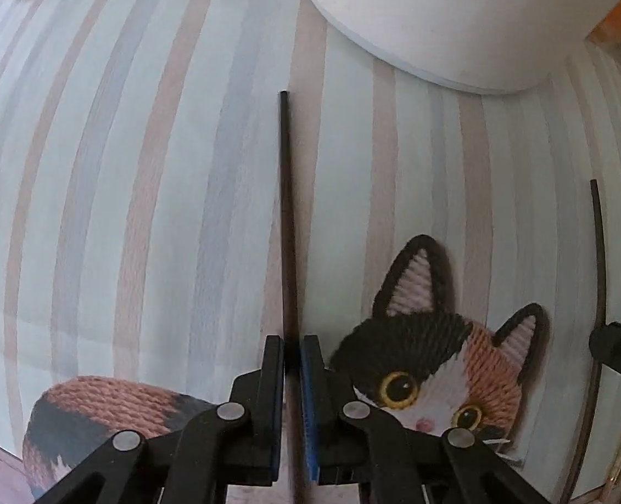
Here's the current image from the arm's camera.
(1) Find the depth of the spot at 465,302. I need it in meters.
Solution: 0.131 meters.
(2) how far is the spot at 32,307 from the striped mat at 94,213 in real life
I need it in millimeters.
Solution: Looks like 57 millimeters.
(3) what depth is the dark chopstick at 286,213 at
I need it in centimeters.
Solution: The depth is 12.8 centimeters.
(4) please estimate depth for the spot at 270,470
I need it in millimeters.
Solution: I'd say 61 millimeters.
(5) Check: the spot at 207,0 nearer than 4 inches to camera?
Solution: No.
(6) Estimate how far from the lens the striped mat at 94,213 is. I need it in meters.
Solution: About 0.120 meters from the camera.
